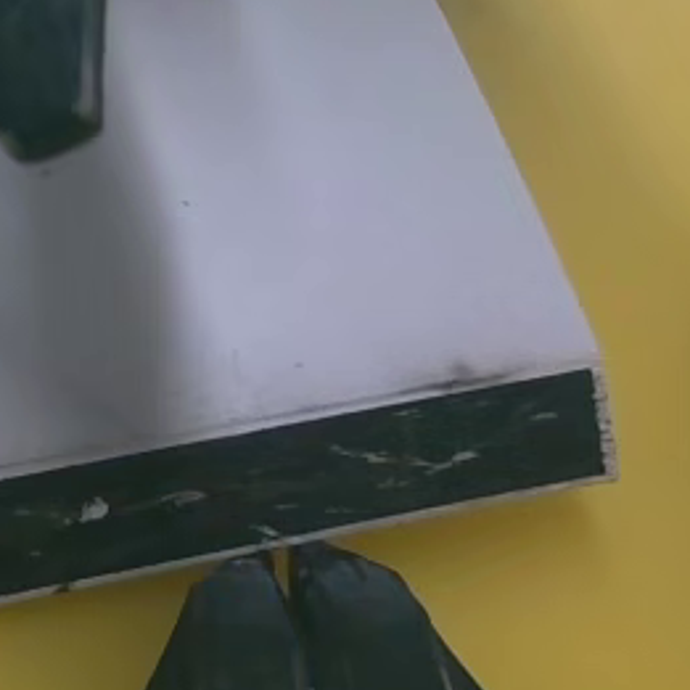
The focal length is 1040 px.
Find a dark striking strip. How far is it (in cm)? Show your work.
Position in the image: (231, 495)
Edge pixels: (169, 448), (191, 559)
Apparent size = sqrt((191 - 169)^2 + (559 - 448)^2) = 113 px
Real size ≈ 1.1 cm
Distance from the camera = focal length * real size / apparent size = 1040 * 1.1 / 113 = 10.1 cm
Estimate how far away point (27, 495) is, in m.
0.096
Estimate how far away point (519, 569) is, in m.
0.113
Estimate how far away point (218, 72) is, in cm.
12.3
